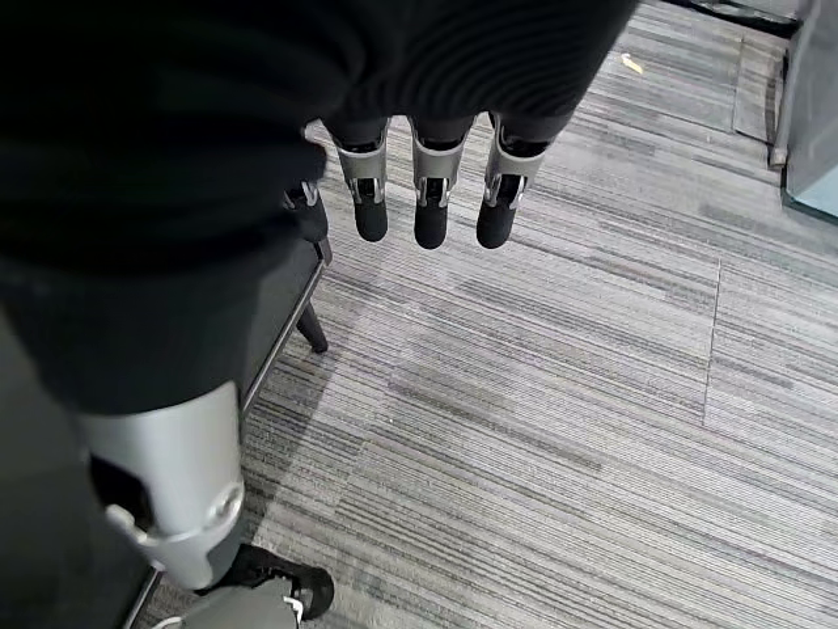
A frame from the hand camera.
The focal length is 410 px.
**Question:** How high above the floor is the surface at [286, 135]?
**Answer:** 0.569 m

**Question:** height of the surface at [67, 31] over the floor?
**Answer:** 0.587 m

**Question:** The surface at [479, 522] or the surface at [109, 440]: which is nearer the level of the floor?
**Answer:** The surface at [479, 522]

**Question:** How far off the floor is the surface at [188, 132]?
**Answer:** 0.576 m

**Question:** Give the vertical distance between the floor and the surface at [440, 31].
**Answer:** 0.578 m

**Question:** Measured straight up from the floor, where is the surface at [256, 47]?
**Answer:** 0.581 m

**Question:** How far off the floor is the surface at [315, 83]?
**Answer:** 0.574 m

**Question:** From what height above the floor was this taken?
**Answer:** 0.613 m

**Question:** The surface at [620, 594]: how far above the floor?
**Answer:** 0.000 m

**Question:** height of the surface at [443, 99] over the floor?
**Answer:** 0.565 m

